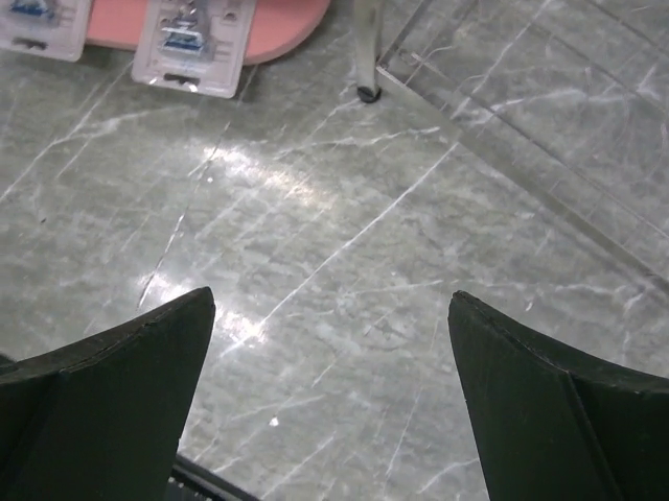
Follow the gripper's pointing line: does it get within 4 cm of the pink board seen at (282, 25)? Answer yes or no.
No.
